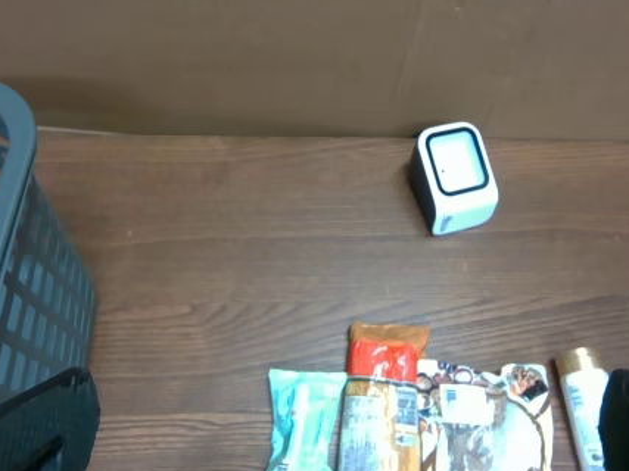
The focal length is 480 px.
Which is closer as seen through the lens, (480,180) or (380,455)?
(380,455)

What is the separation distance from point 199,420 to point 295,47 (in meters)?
0.439

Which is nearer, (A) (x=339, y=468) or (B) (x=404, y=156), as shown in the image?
(A) (x=339, y=468)

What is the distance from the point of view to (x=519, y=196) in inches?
26.46

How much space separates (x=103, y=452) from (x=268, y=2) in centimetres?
50.7

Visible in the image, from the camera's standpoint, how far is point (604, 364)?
22.24 inches

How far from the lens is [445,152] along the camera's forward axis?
1.960 ft

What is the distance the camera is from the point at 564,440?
20.61 inches

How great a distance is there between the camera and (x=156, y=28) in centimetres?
55.3

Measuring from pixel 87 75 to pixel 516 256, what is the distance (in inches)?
23.78

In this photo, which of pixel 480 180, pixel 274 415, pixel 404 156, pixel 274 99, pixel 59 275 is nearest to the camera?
pixel 59 275

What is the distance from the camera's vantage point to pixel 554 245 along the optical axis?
0.639 m

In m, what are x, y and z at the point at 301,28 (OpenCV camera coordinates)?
(-0.015, -0.239, 0.549)

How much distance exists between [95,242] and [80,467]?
1.888 ft

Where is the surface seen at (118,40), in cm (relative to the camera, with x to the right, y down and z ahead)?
(-22.8, -22.8, 56.7)

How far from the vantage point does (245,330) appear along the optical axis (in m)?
0.571

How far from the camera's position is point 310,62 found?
0.594 m

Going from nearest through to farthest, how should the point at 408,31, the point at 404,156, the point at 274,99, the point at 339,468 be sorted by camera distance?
the point at 339,468 < the point at 408,31 < the point at 274,99 < the point at 404,156

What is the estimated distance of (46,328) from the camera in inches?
16.32

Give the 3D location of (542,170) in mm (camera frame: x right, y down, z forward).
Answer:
(344, -99, 696)

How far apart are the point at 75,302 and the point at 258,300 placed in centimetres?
19.6

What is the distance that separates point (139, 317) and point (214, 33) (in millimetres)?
342

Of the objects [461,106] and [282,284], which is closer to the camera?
[282,284]
